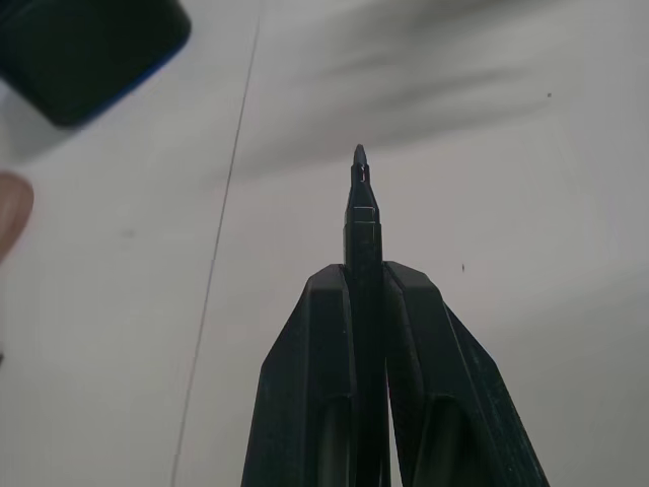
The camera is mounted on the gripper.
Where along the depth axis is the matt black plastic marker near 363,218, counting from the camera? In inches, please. Approximately 3.8 inches.
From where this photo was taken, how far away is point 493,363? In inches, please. Approximately 2.6 inches.
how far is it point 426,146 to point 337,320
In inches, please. Approximately 7.8 inches.
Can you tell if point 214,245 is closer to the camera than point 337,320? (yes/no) No.
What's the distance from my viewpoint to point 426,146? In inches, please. Approximately 9.6 inches.
